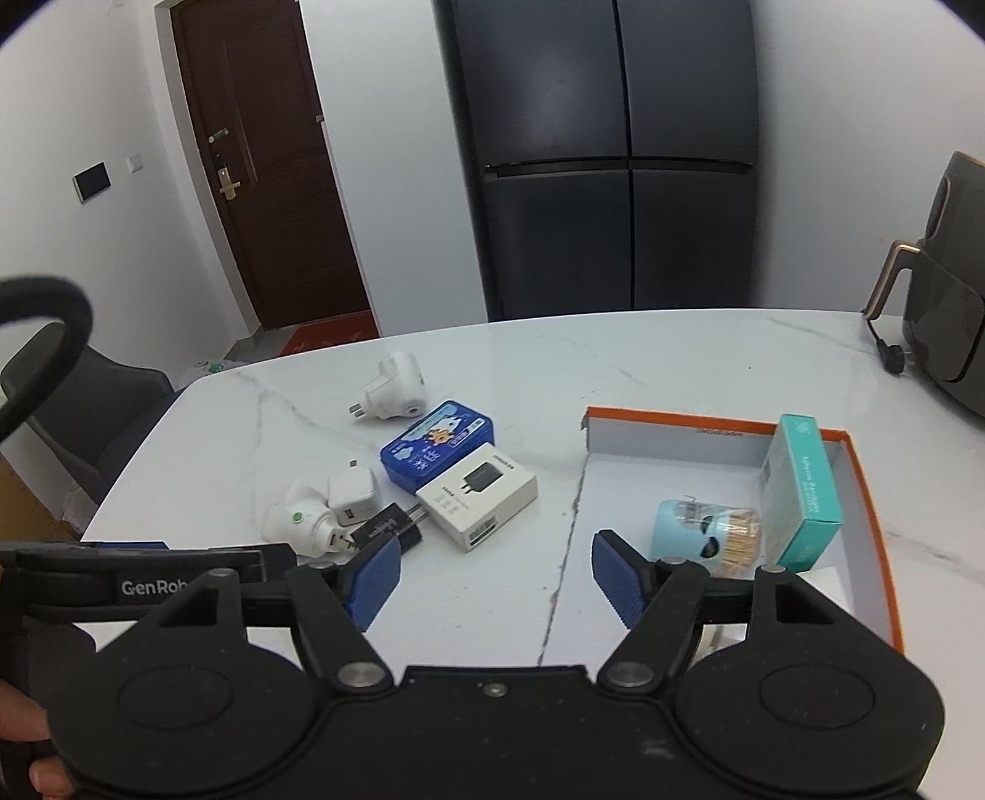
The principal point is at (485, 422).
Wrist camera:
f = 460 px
Input: camera frame is x forward, y left, z up. where is the white charger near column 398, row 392, in centimetres?
Output: (44.0, 9.3, 3.9)
